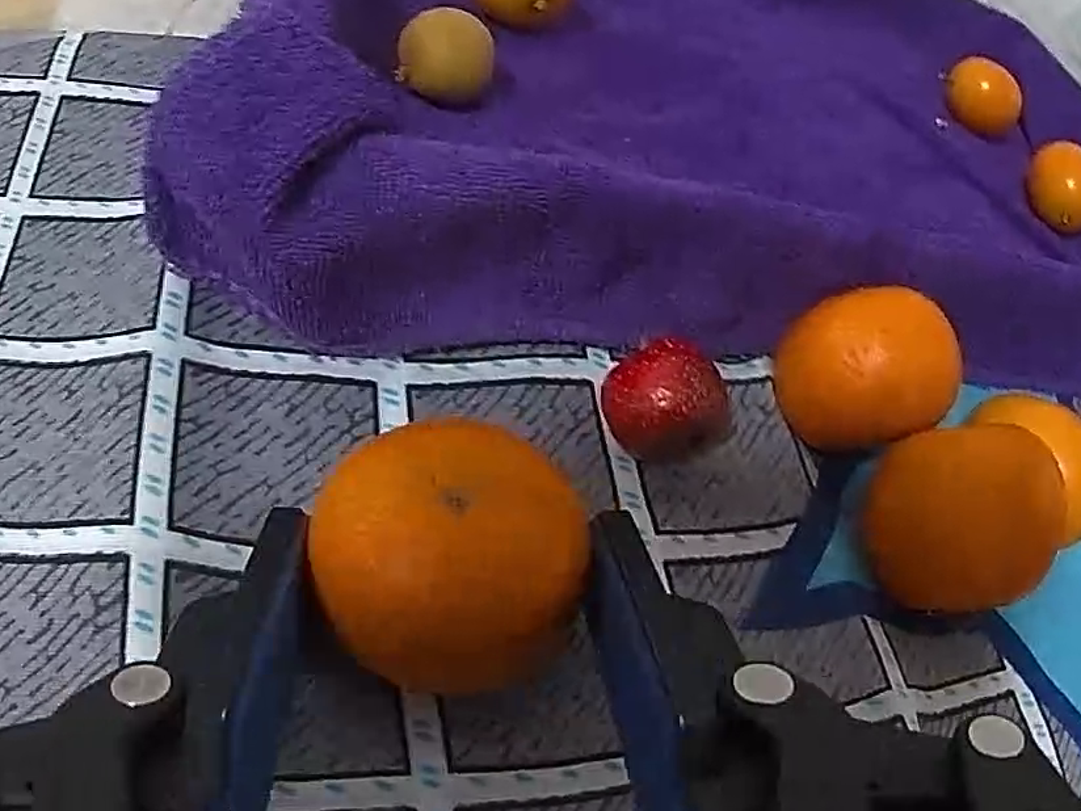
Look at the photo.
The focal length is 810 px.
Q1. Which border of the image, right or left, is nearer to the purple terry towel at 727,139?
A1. right

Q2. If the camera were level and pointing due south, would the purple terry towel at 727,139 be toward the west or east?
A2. west

